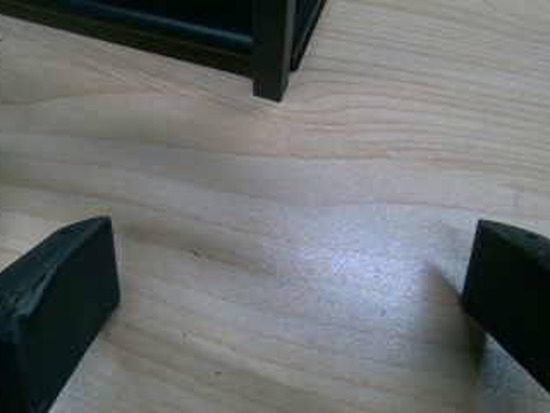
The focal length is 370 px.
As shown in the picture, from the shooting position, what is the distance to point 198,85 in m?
0.153

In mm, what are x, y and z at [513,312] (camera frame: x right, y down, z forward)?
(50, 22, 80)

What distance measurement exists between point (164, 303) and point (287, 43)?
0.316 ft

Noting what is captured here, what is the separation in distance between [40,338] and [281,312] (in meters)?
0.073

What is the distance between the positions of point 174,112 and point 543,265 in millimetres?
128

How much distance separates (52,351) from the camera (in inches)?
2.54

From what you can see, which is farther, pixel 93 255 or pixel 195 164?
pixel 195 164

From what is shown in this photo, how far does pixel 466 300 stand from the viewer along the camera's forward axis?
0.322ft

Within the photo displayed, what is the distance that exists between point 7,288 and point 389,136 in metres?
0.128

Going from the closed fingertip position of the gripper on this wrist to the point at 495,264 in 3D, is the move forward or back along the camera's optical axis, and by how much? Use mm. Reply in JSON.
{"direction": "back", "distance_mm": 28}

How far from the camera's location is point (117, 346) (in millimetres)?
103

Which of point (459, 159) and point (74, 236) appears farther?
point (459, 159)

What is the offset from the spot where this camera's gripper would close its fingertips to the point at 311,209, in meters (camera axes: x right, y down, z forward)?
(0.010, -0.006, 0.021)

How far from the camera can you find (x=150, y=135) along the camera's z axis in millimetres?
144

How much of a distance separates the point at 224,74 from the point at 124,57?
0.045 meters

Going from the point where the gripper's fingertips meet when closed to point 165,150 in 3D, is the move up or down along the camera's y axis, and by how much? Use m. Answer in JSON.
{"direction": "up", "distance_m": 0.028}

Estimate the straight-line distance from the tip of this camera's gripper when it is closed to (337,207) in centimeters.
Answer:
2.9

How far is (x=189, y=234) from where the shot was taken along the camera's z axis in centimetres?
13.0

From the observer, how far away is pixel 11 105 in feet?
0.490

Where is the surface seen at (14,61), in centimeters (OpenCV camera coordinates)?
(-11.5, -6.4, 15.8)

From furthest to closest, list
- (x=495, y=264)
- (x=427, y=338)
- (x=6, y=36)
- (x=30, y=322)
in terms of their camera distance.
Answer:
(x=6, y=36) → (x=427, y=338) → (x=495, y=264) → (x=30, y=322)

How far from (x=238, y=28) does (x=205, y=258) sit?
0.270 feet

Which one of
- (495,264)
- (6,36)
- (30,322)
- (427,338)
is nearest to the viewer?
(30,322)

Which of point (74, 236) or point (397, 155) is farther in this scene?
point (397, 155)

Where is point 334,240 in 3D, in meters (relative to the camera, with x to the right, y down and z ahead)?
(0.020, 0.011, 0.129)

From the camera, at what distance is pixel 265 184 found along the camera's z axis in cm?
13.7

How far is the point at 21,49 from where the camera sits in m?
0.160
